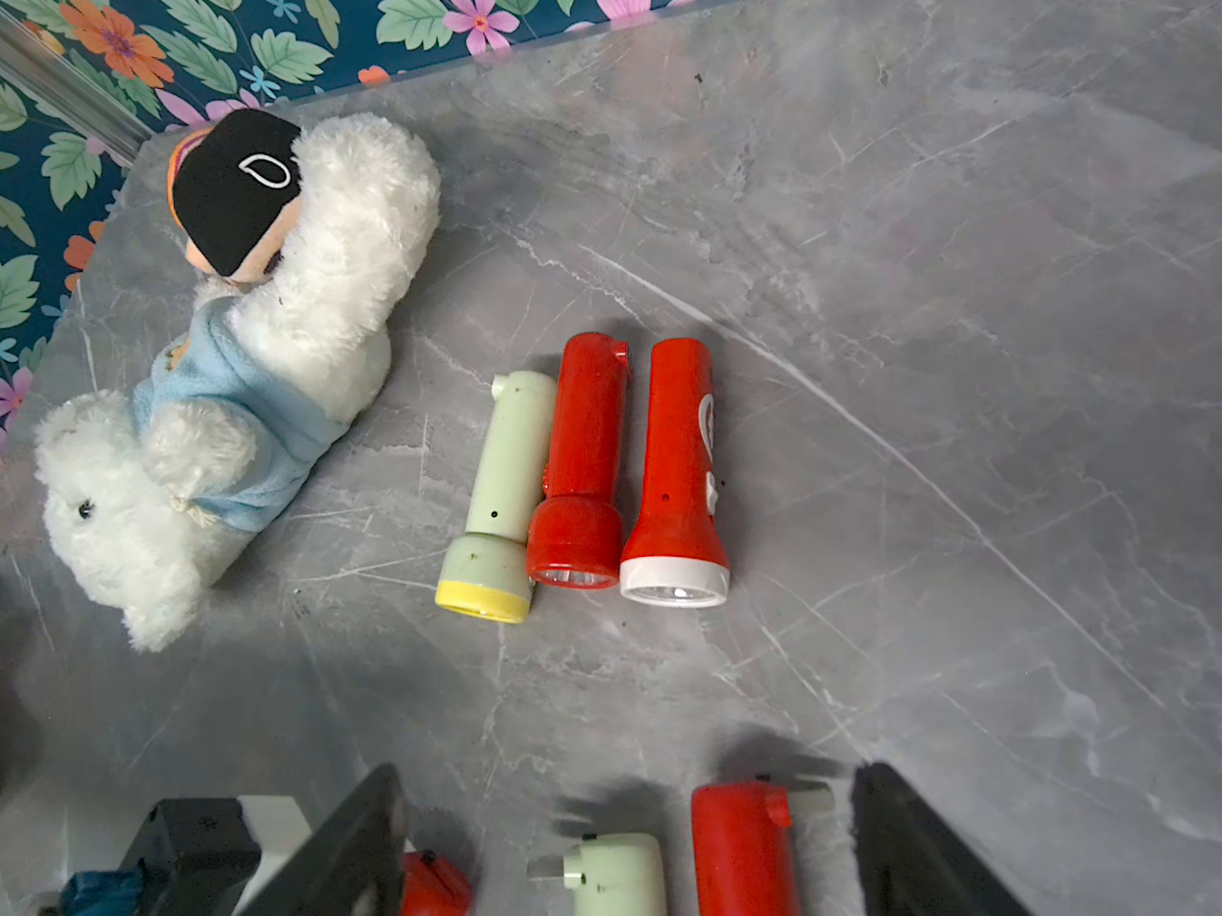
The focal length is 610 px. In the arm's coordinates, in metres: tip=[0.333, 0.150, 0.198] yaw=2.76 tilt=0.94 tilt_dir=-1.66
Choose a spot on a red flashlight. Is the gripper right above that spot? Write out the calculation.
Red flashlight: pixel (576, 526)
Where the gripper would land: (782, 767)
Error right in the picture ≈ -0.076 m
Error up in the picture ≈ 0.092 m
Picture right, in the arm's axes = (cos(yaw), sin(yaw)) = (cos(2.76), sin(2.76)) = (-0.928, 0.372)
Picture up, in the arm's axes = (-sin(yaw), cos(yaw)) = (-0.372, -0.928)
Move = error right × picture right + error up × picture up = -0.076 × (-0.928, 0.372) + 0.092 × (-0.372, -0.928) = (0.036, -0.114) m
Goal = tip + move = (0.333, 0.150) + (0.036, -0.114) = (0.369, 0.036) m
Length of the move = √(0.036² + (-0.114)²) = 0.120 m
Lined up (within 0.02 m)? 0.120 ≥ 0.02, so no
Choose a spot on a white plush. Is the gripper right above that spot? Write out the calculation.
White plush: pixel (146, 552)
Where the gripper would land: (782, 767)
Error right in the picture ≈ -0.314 m
Error up in the picture ≈ 0.093 m
Picture right, in the arm's axes = (cos(yaw), sin(yaw)) = (cos(2.76), sin(2.76)) = (-0.928, 0.372)
Picture up, in the arm's axes = (-sin(yaw), cos(yaw)) = (-0.372, -0.928)
Move = error right × picture right + error up × picture up = -0.314 × (-0.928, 0.372) + 0.093 × (-0.372, -0.928) = (0.257, -0.203) m
Goal = tip + move = (0.333, 0.150) + (0.257, -0.203) = (0.590, -0.053) m
Length of the move = √(0.257² + (-0.203)²) = 0.328 m
Lined up (within 0.02 m)? 0.328 ≥ 0.02, so no
